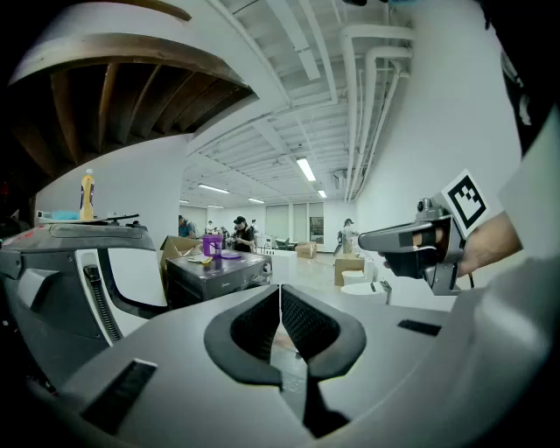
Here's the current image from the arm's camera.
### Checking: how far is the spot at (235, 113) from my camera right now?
Roughly 1209 mm from the viewpoint.

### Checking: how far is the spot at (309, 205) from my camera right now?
Roughly 5104 mm from the viewpoint.

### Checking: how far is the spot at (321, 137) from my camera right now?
Roughly 2021 mm from the viewpoint.

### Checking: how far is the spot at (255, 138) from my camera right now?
Roughly 2077 mm from the viewpoint.

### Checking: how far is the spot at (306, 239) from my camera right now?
Roughly 4986 mm from the viewpoint.

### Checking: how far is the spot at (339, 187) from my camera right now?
Roughly 4059 mm from the viewpoint.

